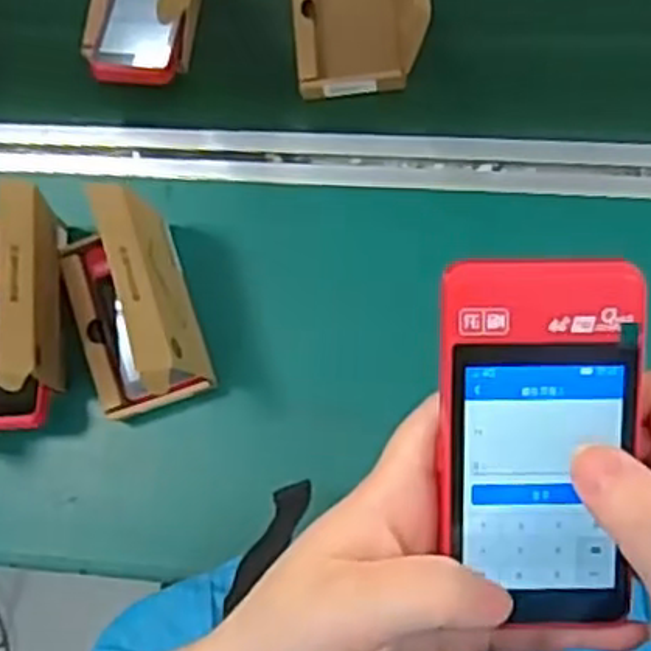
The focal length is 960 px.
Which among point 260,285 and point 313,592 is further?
point 260,285

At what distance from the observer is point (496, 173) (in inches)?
28.74

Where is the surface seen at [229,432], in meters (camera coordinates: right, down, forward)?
(-0.069, 0.078, 0.698)

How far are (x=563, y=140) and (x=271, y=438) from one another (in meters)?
0.320

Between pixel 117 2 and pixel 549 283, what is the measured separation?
580 mm

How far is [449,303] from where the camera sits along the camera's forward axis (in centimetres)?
30.0

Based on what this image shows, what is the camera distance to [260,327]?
2.340 feet

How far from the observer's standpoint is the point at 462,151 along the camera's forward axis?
74.3cm

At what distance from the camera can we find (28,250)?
0.633m

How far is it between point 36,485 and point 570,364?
20.49 inches

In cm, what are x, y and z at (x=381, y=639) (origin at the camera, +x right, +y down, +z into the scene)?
(1.7, 9.4, 28.6)

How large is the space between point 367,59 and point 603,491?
53.2 cm

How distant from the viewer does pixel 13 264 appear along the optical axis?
0.625 m

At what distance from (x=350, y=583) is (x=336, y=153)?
0.512 m

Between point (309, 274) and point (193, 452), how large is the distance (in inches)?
6.15

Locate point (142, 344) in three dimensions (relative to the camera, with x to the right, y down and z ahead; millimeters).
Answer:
(-115, 12, 609)

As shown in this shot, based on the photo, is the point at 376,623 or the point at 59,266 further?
the point at 59,266

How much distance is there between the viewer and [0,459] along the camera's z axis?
722 mm

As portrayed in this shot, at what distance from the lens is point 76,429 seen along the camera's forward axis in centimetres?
71.9

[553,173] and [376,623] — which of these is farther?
[553,173]

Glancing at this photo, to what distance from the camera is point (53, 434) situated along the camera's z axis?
2.356ft
